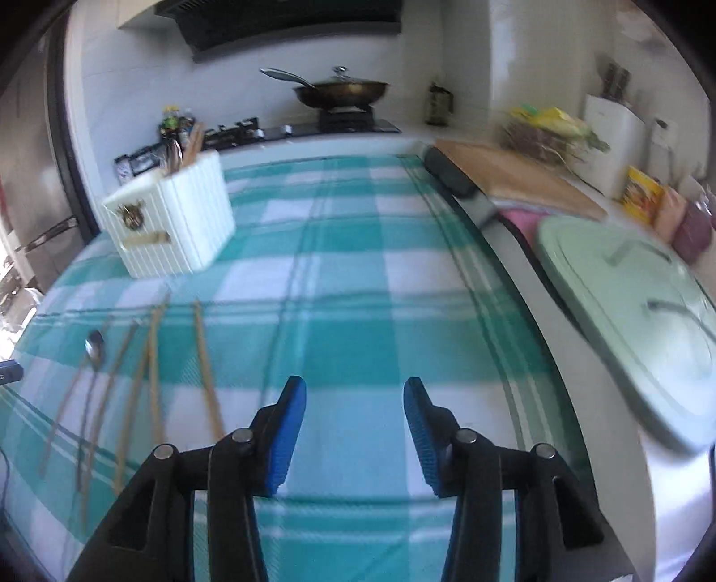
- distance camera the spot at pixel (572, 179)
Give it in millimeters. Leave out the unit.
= 445
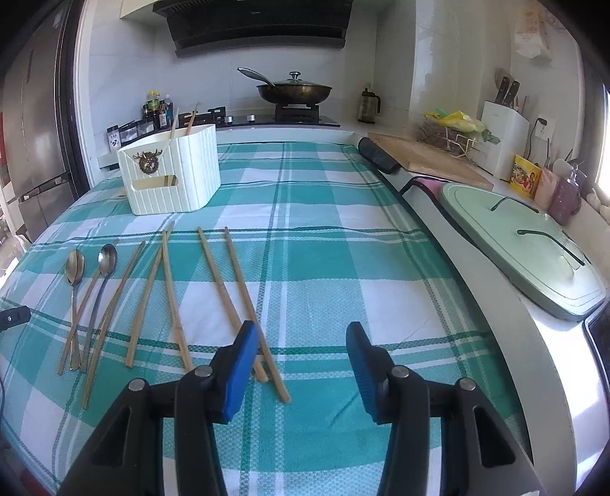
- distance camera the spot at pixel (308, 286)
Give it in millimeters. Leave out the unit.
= 233
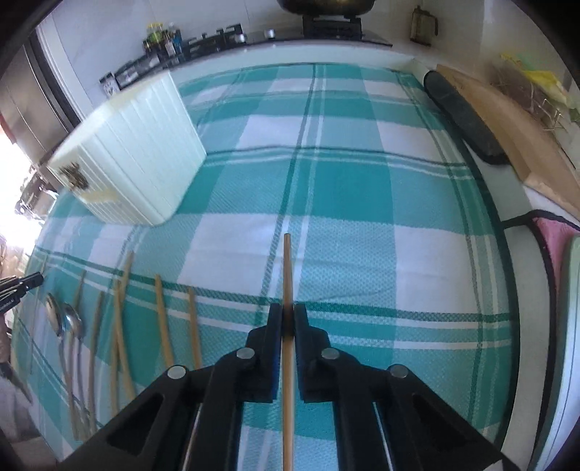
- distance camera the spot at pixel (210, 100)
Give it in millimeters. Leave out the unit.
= 345
